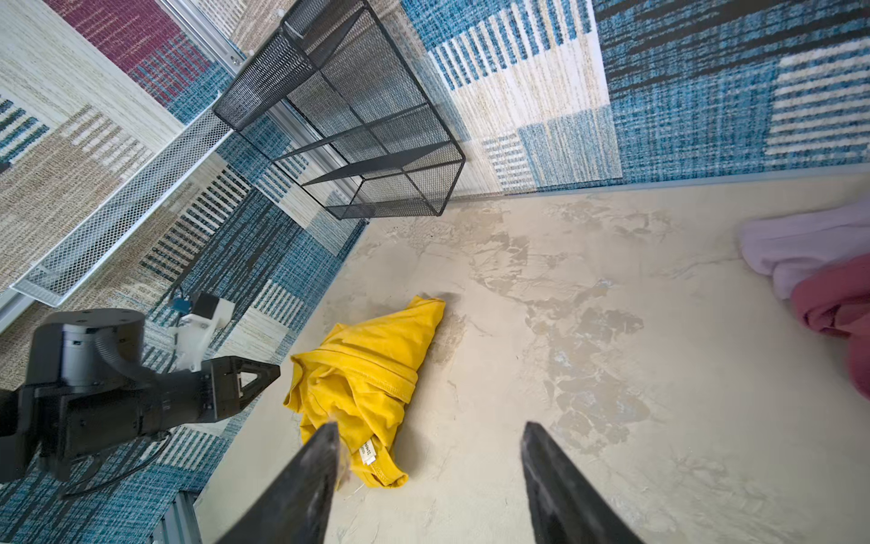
To line the gripper up with the yellow cloth seen at column 355, row 378, it needs to move 0.095 meters to the left.
Taken left-right from the claw, the lavender cloth seen at column 790, row 246 is located 0.309 meters to the right.
